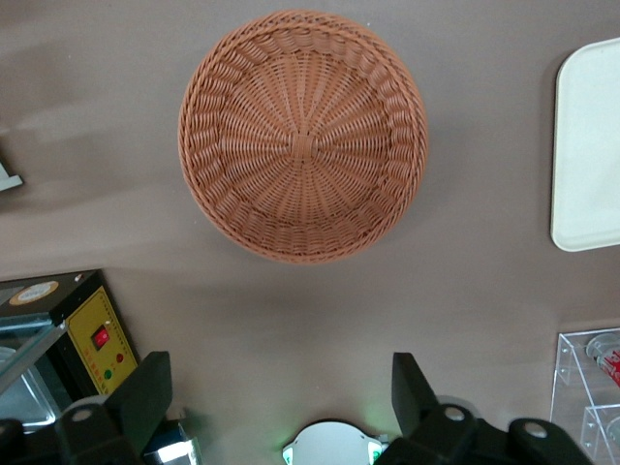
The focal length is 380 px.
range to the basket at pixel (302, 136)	47.4 centimeters
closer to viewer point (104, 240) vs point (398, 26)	Point (398, 26)
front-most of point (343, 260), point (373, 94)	Point (373, 94)
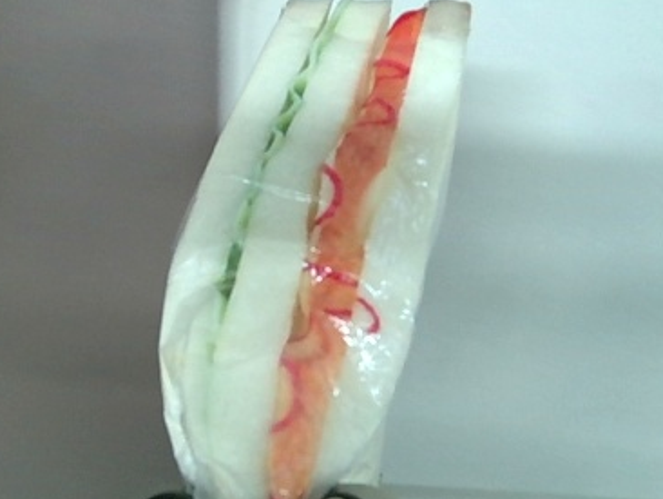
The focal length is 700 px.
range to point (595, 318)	31.1 centimeters
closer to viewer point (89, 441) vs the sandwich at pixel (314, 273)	The sandwich at pixel (314, 273)
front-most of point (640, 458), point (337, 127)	Point (337, 127)
